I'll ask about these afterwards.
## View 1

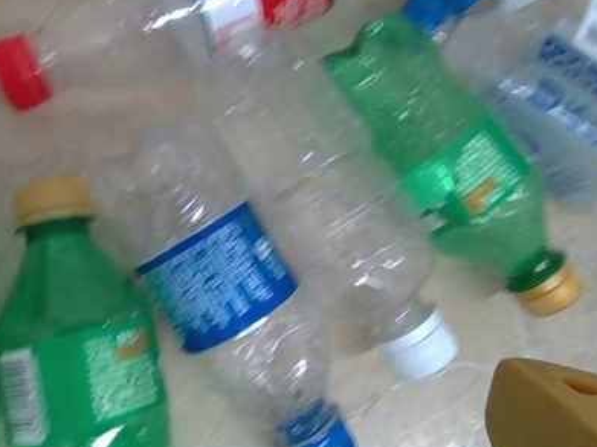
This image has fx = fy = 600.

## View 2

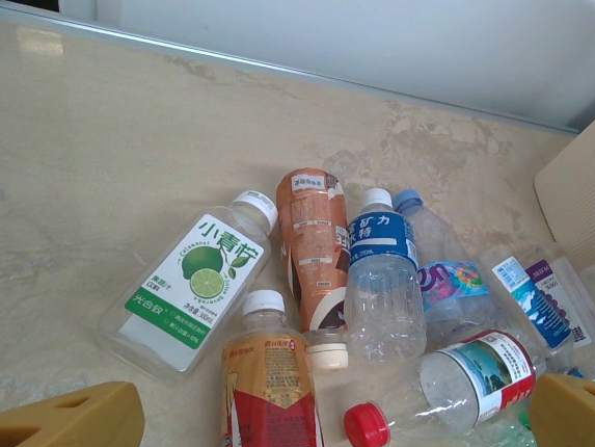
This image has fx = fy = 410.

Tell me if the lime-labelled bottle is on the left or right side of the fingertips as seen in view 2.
left
